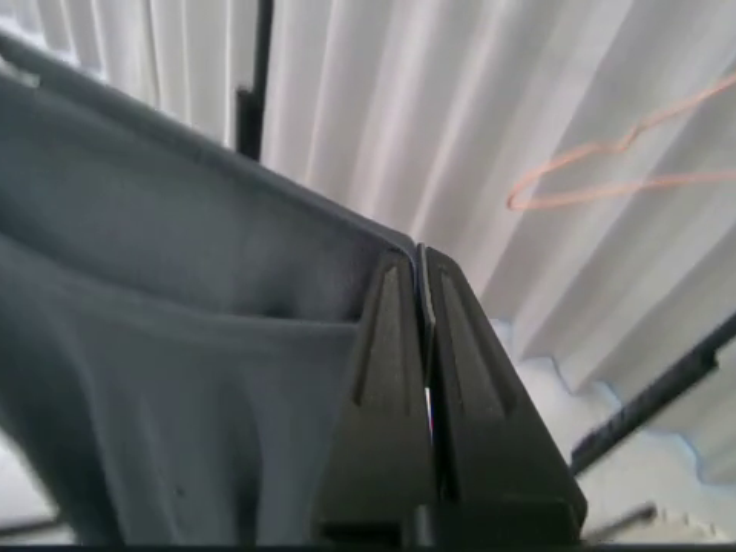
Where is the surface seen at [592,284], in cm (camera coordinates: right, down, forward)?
(57.0, 2.1, 124.9)

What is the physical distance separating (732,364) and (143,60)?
2.060 meters

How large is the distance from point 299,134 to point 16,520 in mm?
1240

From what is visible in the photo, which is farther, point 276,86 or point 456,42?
point 276,86

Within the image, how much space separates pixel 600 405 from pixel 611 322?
303 mm

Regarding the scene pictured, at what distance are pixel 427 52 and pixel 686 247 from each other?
29.45 inches

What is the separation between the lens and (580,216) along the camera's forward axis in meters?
1.207

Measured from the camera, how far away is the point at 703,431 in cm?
133.1

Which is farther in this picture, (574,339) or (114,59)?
(114,59)

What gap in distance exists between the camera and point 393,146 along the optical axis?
4.616 ft

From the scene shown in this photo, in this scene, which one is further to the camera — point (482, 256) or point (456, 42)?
point (482, 256)

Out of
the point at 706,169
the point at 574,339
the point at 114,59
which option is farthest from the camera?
the point at 114,59

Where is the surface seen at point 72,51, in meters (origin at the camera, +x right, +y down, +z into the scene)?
(-1.217, -0.928, 2.035)

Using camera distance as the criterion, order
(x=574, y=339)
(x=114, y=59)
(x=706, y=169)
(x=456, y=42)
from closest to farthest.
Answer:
1. (x=706, y=169)
2. (x=456, y=42)
3. (x=574, y=339)
4. (x=114, y=59)

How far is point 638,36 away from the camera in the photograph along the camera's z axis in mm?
948

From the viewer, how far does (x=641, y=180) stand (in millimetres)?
1060

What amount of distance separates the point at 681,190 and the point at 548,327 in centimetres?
49.9

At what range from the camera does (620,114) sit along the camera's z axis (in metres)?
1.041

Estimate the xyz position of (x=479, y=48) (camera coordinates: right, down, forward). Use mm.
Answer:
(258, -527, 1139)

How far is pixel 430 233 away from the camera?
145.2 cm

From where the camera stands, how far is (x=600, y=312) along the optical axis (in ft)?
4.236

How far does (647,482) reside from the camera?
130.0cm

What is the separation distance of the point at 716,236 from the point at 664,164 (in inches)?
7.33
